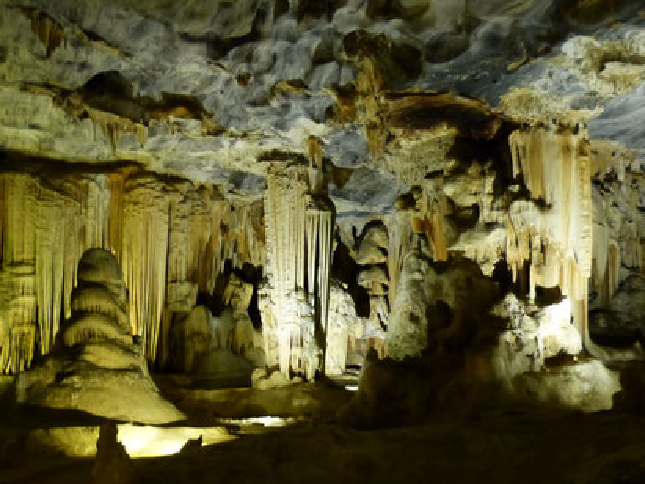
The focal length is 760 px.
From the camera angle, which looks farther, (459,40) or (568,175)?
(568,175)

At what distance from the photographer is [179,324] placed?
58.4 feet

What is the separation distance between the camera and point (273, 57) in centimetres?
1155

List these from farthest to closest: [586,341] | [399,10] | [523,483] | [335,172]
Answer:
[335,172]
[586,341]
[399,10]
[523,483]

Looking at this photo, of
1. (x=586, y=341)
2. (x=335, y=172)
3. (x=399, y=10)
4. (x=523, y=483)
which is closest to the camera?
(x=523, y=483)

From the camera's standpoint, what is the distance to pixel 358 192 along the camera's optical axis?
18438 mm

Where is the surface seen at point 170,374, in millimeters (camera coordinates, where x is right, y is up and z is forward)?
(-3380, -2940, 16610)

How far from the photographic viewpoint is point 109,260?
12.4m

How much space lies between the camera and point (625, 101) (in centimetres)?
1315

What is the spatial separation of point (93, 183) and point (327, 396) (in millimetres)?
6661

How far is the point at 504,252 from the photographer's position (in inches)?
539

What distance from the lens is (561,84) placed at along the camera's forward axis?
12172 millimetres

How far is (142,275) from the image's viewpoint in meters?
16.1

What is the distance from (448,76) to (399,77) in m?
0.77

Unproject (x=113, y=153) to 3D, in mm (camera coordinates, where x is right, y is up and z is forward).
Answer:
(-4238, 1800, 15134)

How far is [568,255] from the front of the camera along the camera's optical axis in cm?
1294

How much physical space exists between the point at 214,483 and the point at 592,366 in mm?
6746

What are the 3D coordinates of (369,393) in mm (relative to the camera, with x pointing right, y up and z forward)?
(677, -2197, 11012)

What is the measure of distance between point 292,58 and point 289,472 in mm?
6548

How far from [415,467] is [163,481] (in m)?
2.51

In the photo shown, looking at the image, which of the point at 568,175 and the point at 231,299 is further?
the point at 231,299

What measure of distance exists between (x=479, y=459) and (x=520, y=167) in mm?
7028

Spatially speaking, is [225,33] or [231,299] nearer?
[225,33]
